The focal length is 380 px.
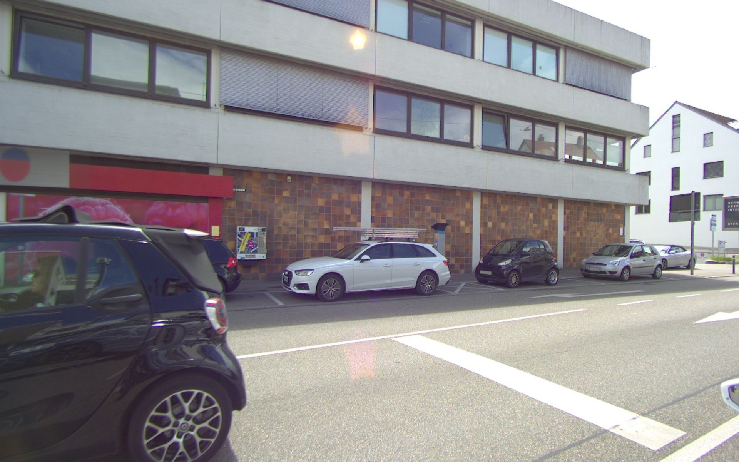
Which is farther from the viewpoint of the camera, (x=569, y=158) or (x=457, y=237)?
(x=569, y=158)

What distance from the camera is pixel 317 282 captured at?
29.4 feet

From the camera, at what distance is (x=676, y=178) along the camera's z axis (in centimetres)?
4168

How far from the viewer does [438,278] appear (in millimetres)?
10646

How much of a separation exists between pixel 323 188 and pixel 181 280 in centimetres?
1099

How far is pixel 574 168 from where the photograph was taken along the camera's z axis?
1837 cm

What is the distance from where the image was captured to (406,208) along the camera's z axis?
14965mm

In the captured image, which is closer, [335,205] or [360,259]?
[360,259]

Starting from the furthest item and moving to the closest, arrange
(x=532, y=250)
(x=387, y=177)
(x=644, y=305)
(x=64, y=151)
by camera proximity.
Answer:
(x=387, y=177) → (x=532, y=250) → (x=64, y=151) → (x=644, y=305)

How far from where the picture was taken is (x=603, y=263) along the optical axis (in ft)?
49.1

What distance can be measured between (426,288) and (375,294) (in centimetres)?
148

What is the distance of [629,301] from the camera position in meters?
9.17

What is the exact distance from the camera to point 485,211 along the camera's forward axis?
1672cm

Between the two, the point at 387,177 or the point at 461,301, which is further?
the point at 387,177

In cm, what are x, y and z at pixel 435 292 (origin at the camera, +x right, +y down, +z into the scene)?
(176, 157, 1050)

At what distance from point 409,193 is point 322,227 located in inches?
151

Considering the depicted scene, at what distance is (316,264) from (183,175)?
5.40m

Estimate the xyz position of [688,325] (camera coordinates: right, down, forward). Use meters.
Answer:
(5.43, 1.52, 6.52)

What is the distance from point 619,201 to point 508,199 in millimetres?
8123

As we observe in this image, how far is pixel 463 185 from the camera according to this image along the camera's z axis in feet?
53.1

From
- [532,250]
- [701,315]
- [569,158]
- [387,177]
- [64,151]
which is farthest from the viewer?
[569,158]

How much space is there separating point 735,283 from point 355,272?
13897 mm

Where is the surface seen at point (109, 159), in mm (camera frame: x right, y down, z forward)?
(-7542, -2048, 10895)
